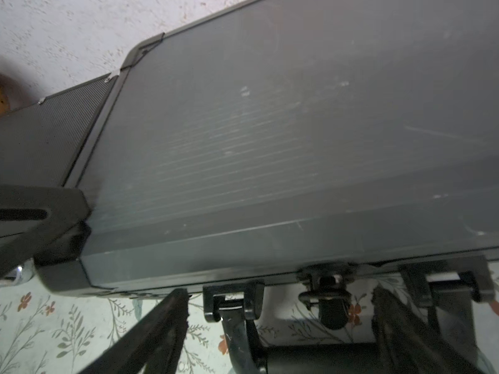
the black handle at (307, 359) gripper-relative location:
Right: 1.5 cm, down: 5.5 cm, forward: 0.5 cm.
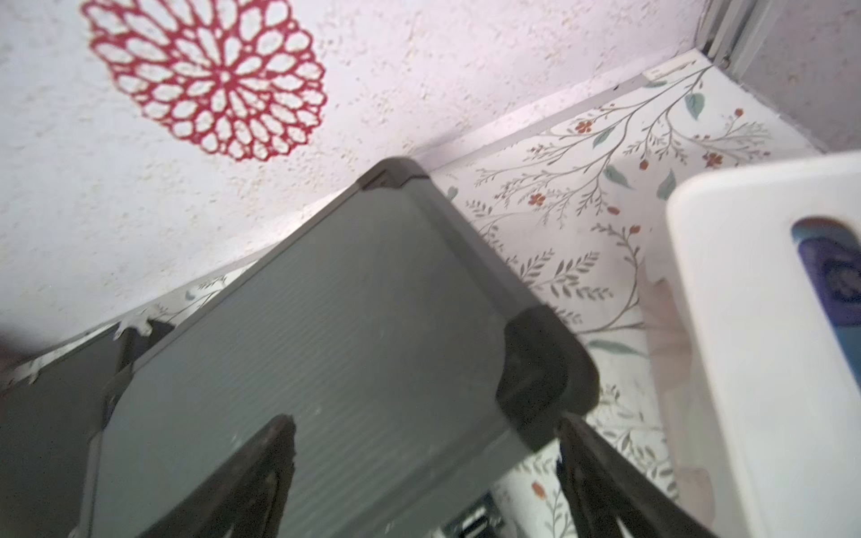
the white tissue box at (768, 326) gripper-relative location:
Right: 15.3 cm, up: 0.4 cm, forward: 4.8 cm.
